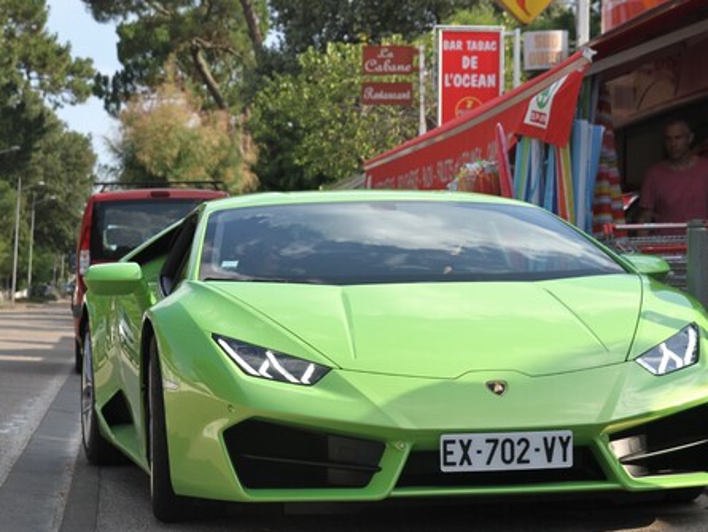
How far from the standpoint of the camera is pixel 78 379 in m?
15.6

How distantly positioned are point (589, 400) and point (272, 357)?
104 centimetres

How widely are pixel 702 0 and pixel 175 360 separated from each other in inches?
212

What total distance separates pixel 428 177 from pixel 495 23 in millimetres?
35893

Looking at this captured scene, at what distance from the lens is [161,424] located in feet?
19.7

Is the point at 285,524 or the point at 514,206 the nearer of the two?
the point at 285,524

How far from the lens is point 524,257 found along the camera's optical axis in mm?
6703

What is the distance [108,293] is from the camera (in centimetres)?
696

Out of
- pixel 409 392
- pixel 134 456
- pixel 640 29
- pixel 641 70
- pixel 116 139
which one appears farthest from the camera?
pixel 116 139

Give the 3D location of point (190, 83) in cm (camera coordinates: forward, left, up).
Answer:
(7295, 692, 769)

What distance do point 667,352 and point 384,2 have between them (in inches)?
1903

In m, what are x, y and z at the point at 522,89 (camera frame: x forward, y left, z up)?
(11.24, -1.10, 1.15)

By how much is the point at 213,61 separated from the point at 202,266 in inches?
2590

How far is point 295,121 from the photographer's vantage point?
5184cm

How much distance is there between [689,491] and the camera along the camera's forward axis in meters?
6.10

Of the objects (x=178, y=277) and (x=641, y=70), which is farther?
(x=641, y=70)

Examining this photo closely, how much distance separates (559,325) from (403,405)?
28.0 inches

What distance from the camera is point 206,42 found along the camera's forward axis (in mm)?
68013

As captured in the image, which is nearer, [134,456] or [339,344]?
[339,344]

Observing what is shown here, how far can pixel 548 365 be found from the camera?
18.6 ft

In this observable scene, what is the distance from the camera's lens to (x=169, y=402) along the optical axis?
5899 millimetres

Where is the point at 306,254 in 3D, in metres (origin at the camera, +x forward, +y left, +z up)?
(6.58, 0.18, 0.05)

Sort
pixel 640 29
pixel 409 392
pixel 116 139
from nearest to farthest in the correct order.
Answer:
pixel 409 392, pixel 640 29, pixel 116 139
